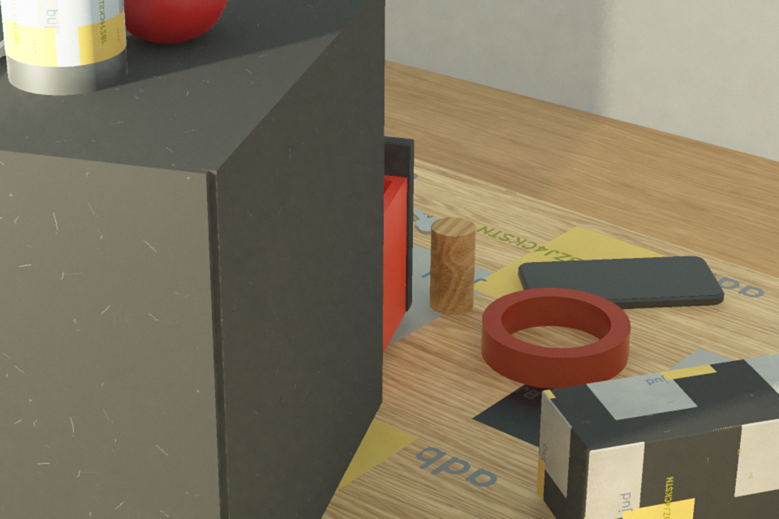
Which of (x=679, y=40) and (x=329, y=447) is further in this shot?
(x=679, y=40)

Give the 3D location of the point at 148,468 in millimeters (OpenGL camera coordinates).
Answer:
(-118, -103, -872)

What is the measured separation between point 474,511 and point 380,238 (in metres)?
0.181

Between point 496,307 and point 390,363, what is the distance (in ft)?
0.284

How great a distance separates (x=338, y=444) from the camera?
107.5 cm

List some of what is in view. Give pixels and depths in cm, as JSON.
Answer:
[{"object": "phone", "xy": [630, 280], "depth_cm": 132.1}]

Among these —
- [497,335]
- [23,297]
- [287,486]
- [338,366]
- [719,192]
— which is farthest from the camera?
[719,192]

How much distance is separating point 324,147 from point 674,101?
3226 mm

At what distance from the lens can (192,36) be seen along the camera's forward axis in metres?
0.938

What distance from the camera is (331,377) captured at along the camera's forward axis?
3.406 feet

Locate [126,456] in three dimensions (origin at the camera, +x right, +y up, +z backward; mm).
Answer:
(-129, -97, -872)

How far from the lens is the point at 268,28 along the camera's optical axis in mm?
973

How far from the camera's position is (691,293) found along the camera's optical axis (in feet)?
4.279

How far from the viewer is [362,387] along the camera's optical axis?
43.94 inches

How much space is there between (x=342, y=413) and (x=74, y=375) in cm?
25.2

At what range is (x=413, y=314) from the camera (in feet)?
4.228

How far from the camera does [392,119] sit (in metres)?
4.201

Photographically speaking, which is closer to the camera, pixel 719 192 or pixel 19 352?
pixel 19 352
